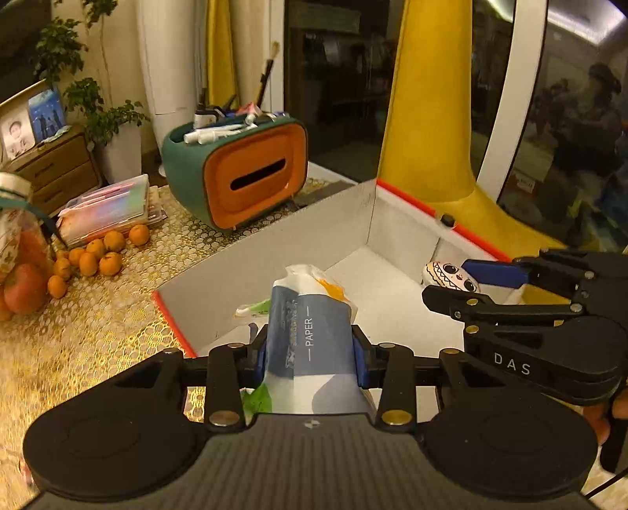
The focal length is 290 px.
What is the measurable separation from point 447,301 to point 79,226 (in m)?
0.512

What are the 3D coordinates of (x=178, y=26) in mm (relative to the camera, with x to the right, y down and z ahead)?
(-637, -1129, 959)

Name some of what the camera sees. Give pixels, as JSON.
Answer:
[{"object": "clear plastic case", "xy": [106, 208]}]

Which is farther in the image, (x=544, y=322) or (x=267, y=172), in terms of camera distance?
(x=267, y=172)

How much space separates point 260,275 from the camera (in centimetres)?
29.5

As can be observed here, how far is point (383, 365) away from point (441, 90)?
0.461 m

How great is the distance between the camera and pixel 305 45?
52.56 inches

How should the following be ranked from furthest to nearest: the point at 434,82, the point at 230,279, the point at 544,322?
the point at 434,82, the point at 230,279, the point at 544,322

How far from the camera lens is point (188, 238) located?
0.424 m

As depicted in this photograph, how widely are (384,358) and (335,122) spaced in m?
2.008

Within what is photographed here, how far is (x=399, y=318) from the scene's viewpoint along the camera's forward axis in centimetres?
32.9

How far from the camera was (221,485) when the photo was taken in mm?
39

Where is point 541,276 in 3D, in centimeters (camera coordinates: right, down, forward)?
(15.2, 1.0, 14.9)

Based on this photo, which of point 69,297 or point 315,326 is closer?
point 315,326

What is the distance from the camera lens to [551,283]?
0.471 ft

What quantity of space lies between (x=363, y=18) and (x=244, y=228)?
195.3cm

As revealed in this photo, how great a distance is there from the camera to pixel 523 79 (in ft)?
1.847

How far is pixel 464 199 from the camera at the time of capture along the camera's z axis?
1.577 ft
